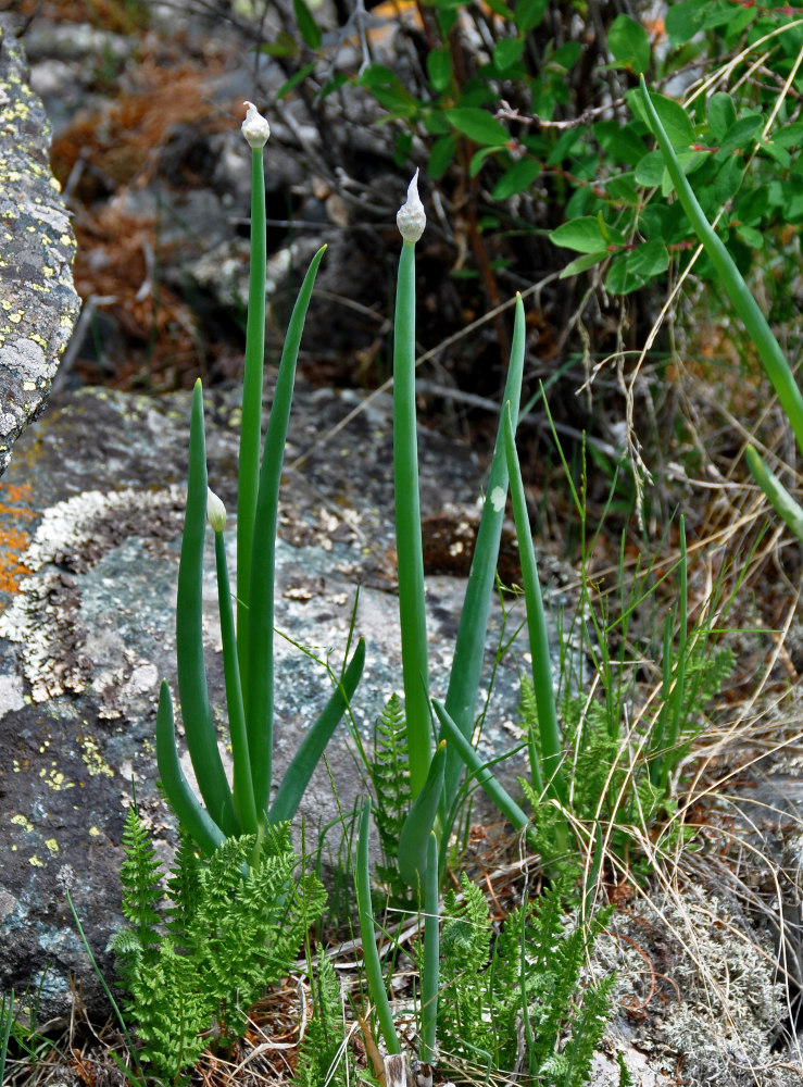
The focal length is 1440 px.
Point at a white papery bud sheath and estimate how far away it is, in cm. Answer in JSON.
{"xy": [412, 213], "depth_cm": 50.9}
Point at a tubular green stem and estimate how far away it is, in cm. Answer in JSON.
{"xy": [267, 559], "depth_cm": 55.2}
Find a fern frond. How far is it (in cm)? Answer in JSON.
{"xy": [140, 883], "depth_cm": 55.2}
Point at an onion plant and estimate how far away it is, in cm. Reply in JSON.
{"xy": [254, 597], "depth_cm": 55.8}
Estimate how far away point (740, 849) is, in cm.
65.2
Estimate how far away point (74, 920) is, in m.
0.604
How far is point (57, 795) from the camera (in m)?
0.629
